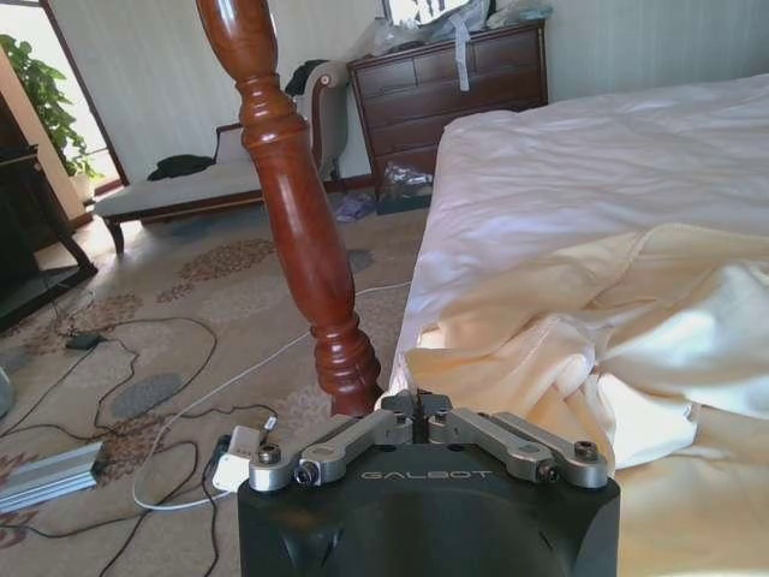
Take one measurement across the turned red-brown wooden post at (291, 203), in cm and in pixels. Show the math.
Physical size: about 7.8 cm
Edges: (268, 211), (323, 193)
Size in pixels = sqrt((323 - 268)^2 + (211 - 193)^2) = 58 px
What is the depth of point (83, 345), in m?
2.129
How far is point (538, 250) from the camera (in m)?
0.607
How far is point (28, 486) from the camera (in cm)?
128.8
